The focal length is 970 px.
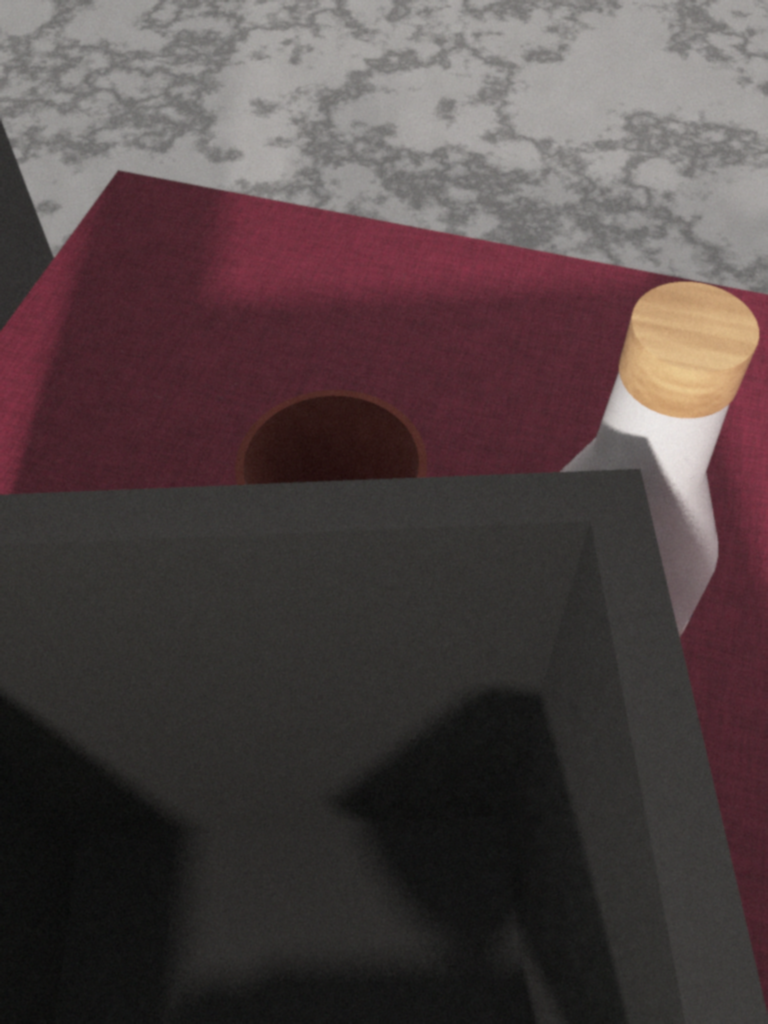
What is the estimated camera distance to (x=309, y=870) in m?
0.384

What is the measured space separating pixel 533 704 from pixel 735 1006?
5.58 inches

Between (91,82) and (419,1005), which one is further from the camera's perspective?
(91,82)

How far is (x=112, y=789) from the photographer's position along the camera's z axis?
350mm

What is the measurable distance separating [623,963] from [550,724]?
0.083 m

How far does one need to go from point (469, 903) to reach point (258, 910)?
8.2 cm

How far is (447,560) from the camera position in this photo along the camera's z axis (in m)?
0.227

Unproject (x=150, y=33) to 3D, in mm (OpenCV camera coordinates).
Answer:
(-496, -1016, 2060)

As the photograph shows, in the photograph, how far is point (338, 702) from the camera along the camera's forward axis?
293 millimetres

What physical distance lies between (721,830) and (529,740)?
14.4 centimetres

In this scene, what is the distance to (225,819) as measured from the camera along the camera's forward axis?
1.263 feet

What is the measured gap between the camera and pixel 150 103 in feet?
6.295

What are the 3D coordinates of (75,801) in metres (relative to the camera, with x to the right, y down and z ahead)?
(-0.114, 0.107, 0.360)

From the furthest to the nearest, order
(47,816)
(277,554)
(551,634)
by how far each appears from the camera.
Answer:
(47,816), (551,634), (277,554)

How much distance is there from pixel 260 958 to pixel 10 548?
0.223 meters

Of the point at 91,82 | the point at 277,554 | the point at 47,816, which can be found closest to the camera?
the point at 277,554

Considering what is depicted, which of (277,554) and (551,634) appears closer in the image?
(277,554)

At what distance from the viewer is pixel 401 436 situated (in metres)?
0.374

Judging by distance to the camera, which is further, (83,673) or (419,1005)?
(419,1005)

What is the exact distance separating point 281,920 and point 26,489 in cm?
25.2

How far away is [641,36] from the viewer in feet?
6.644

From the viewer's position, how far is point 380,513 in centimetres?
21.7

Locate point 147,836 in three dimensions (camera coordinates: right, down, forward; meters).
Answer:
(-0.096, 0.131, 0.393)
